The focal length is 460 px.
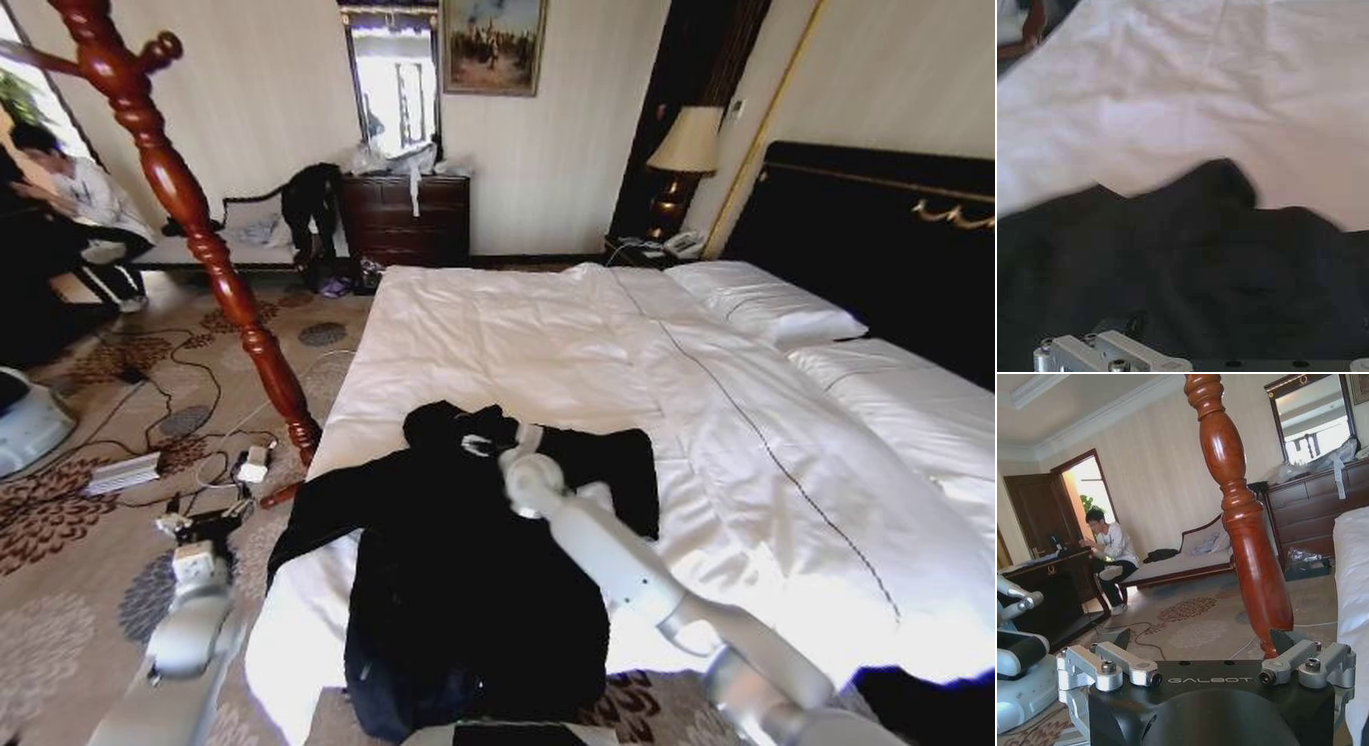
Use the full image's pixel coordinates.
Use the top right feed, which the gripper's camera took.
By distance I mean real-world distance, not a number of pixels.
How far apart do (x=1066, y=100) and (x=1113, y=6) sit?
1.817 feet

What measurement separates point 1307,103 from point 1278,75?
0.083m

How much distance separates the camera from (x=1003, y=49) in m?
2.945

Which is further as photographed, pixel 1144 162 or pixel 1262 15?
pixel 1262 15

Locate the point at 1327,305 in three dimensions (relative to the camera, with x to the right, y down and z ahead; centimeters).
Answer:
(8.4, 7.0, 25.6)

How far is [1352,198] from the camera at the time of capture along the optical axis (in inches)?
14.32

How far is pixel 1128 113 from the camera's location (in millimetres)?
570

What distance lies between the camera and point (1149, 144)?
0.510 meters

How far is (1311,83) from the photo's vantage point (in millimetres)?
517

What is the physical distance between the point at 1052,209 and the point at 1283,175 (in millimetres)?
211

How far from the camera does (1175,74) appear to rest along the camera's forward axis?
63.9 centimetres

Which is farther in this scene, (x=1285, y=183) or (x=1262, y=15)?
(x=1262, y=15)

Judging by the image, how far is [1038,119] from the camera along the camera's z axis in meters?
0.630

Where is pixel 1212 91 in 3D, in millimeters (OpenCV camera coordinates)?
(36, -111, 550)

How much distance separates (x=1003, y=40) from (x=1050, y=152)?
8.665 ft

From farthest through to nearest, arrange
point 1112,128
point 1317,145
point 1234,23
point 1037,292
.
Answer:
point 1234,23
point 1112,128
point 1317,145
point 1037,292

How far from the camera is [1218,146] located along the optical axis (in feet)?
1.531

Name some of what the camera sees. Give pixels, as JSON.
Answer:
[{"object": "black cloth", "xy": [1217, 270]}]
